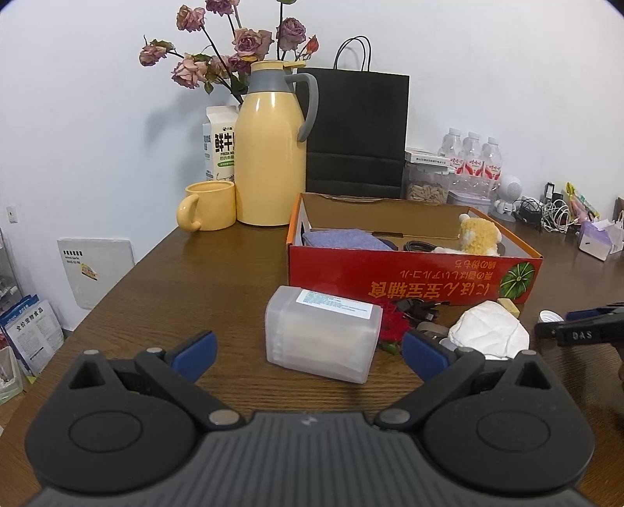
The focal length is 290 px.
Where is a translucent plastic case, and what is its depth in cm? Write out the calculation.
Pixel: (324, 332)
Edges: (264, 321), (376, 347)
Apparent size = √((376 - 264)² + (347 - 321)²) = 115 px
Physical size ≈ 8.4 cm
Distance from the camera = focal length × physical size / apparent size = 290 × 8.4 / 115 = 21.2 cm
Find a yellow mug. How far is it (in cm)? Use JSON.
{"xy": [207, 207], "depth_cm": 49.9}
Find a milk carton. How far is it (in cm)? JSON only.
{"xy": [220, 144], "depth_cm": 55.4}
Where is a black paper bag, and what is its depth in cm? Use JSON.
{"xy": [359, 129], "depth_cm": 59.8}
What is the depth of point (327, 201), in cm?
49.8
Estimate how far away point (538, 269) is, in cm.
29.8
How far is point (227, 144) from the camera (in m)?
0.56
